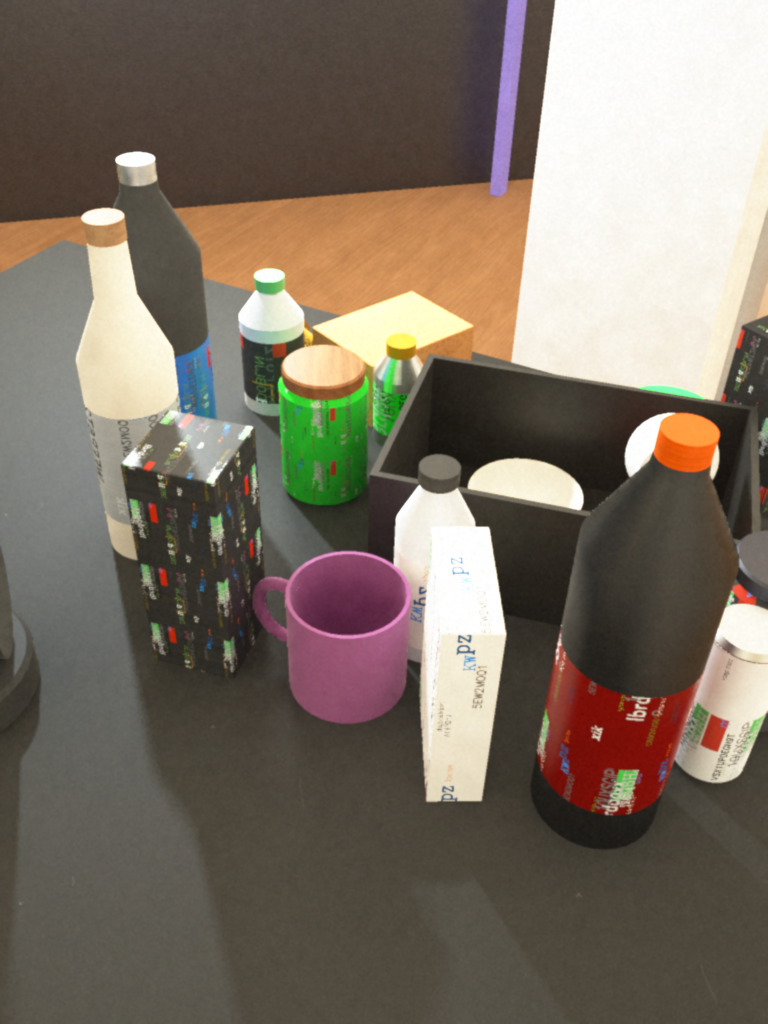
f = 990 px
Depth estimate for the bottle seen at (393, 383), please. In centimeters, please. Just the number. 97.1
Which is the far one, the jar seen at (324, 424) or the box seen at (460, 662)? jar
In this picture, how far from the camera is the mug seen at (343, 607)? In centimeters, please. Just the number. 78.9
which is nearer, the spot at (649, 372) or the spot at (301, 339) spot at (301, 339)
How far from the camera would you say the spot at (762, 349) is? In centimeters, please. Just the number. 87.9
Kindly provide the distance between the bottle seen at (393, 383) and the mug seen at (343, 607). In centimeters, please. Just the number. 27.5
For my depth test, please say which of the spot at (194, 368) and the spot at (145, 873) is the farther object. spot at (194, 368)
